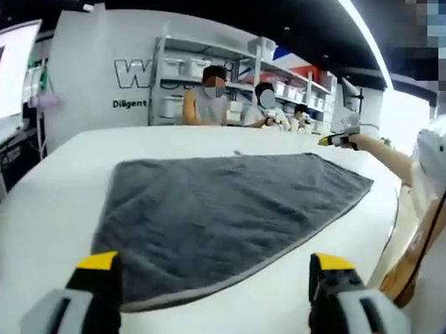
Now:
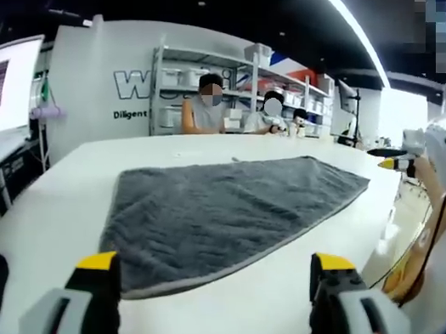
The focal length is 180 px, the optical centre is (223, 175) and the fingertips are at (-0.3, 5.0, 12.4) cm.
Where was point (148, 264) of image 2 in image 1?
[145, 270]
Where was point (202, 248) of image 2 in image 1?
[205, 252]
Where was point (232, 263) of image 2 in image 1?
[238, 271]
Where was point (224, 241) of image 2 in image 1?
[229, 244]
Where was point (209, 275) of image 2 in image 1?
[214, 285]
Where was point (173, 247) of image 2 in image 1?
[173, 251]
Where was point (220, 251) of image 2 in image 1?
[225, 257]
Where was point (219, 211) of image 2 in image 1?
[222, 209]
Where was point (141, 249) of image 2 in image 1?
[137, 252]
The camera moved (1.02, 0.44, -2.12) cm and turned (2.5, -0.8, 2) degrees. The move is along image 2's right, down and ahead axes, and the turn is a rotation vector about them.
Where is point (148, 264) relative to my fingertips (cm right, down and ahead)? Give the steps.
In image 1: (145, 270)
Lens distortion: too large to triangulate
Estimated depth ~ 14.8 cm
Right of the camera ~ -7.3 cm
Down from the camera ~ 8.6 cm
Offset = (right, down, depth) - fingertips = (-7.3, 8.6, 14.8) - (-0.3, 5.0, 12.4) = (-7.0, 3.6, 2.4) cm
Between the fingers? no
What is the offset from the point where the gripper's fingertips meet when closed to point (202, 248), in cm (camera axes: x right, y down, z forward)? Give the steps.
In image 1: (205, 252)
Lens distortion: small
Without the rotation = (205, 252) rotated by (-2.5, 0.8, -2) degrees = (210, 262)
Disparity in y = 262 - 248 = 14 px
Pixels from centre = 262 - 175 = 87 px
Depth = (focal length * move down - pixels from centre * move ahead) / disparity = (180 * 0.44 - 87 * (-2.12)) / 14 = (79.2 - (-184.44)) / 14 = 263.64 / 14 = 18.8 cm
Right of the camera ~ -2.3 cm
Down from the camera ~ 8.2 cm
Offset = (right, down, depth) - fingertips = (-2.3, 8.2, 18.8) - (-0.3, 5.0, 12.4) = (-2.0, 3.2, 6.4) cm
Between the fingers? no
